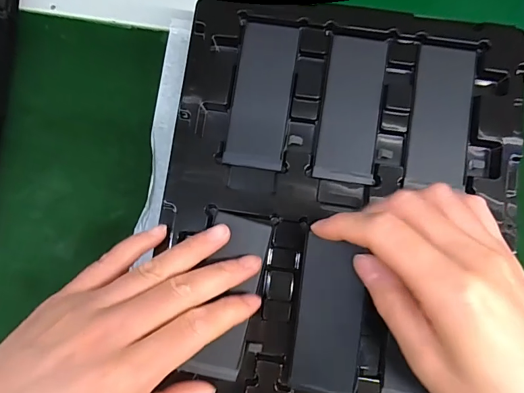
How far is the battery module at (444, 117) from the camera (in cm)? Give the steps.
Endpoints: (438, 46), (425, 186)
Actual span ≈ 9.0 cm
Span in pixels = √((438 - 425)² + (186 - 46)²) = 141 px
Focal length ≈ 400 px
Distance from the camera = focal length · actual span / span in pixels = 400 · 9.0 / 141 = 25.5 cm
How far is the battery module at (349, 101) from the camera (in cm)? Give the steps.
Endpoints: (362, 38), (341, 181)
Actual span ≈ 9.3 cm
Span in pixels = √((362 - 341)² + (181 - 38)²) = 145 px
Distance from the camera = focal length · actual span / span in pixels = 400 · 9.3 / 145 = 25.7 cm
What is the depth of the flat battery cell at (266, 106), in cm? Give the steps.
Endpoints: (270, 24), (251, 167)
Actual span ≈ 9.4 cm
Span in pixels = √((270 - 251)² + (167 - 24)²) = 144 px
Distance from the camera = focal length · actual span / span in pixels = 400 · 9.4 / 144 = 26.1 cm
